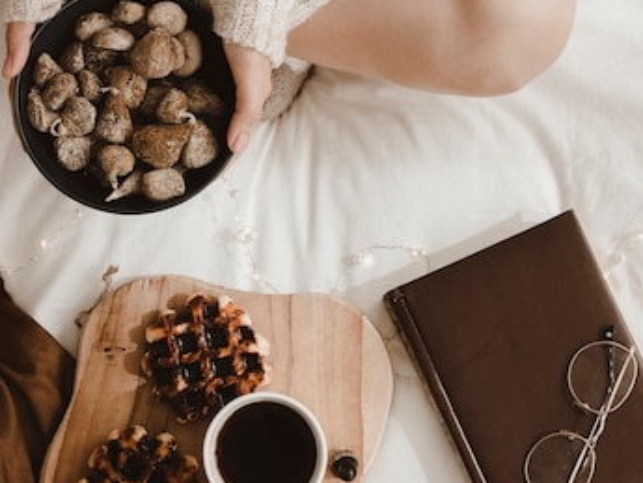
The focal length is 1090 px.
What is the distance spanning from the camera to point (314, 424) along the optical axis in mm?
821

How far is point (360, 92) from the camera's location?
993 mm

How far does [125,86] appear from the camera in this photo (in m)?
0.76

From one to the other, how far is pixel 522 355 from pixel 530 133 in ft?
0.67

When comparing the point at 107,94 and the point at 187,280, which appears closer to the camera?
the point at 107,94

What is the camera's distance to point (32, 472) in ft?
2.93

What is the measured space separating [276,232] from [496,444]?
266 mm

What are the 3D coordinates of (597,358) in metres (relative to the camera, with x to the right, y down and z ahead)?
(0.23, 0.10, 0.91)

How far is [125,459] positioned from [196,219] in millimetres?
224

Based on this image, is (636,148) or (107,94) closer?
(107,94)

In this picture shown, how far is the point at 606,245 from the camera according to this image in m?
0.97

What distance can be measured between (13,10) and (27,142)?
0.10m

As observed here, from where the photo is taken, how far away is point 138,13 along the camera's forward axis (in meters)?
0.77

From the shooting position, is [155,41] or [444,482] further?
[444,482]

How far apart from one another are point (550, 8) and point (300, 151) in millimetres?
252

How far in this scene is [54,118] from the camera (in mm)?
758

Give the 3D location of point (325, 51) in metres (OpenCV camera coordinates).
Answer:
(0.00, -0.16, 0.92)

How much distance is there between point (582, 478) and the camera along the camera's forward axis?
0.89 m

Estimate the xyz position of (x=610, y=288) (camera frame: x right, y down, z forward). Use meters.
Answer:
(0.25, 0.04, 0.95)

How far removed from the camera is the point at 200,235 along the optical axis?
958mm

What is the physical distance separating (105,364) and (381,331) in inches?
9.4
